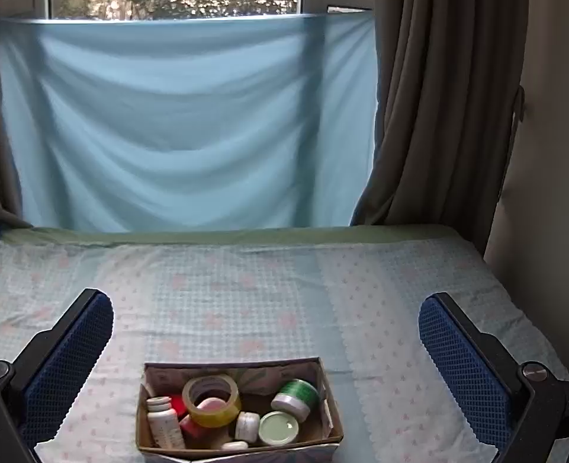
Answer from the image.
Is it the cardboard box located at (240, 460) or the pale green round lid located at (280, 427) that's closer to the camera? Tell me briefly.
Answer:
the cardboard box
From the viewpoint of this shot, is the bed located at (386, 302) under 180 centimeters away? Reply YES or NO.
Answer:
YES
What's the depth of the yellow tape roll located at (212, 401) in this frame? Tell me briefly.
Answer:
The depth is 57.4 centimeters.
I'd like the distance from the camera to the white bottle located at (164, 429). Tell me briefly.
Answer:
Depth: 50.4 centimeters.
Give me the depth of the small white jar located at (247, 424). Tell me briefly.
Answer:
54.9 centimeters or so.
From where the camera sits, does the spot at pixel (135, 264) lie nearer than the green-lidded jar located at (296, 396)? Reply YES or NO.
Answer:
NO
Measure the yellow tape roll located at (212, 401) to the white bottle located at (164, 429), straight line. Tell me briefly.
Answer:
~10.0 centimeters
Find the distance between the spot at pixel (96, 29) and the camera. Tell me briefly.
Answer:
That's 88.9 centimeters.
